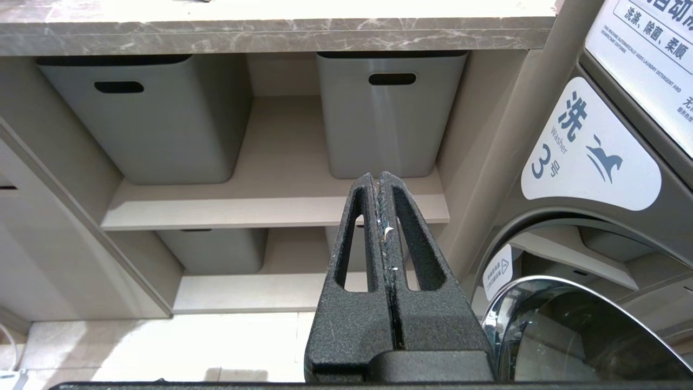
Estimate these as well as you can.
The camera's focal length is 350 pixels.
[request] Could you estimate how far point 296,294 is from the camera? Report lengths in millimeters. Just the number.
[reply] 1039
[request] I'm trying to figure out if point 282,86 or the washer label at 587,148 is closer to the camera. Which?
[reply] washer label at 587,148
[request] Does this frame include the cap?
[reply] no
[request] Need depth of point 414,53 from the camera. Report lengths in millimeters. Just the number.
[reply] 566
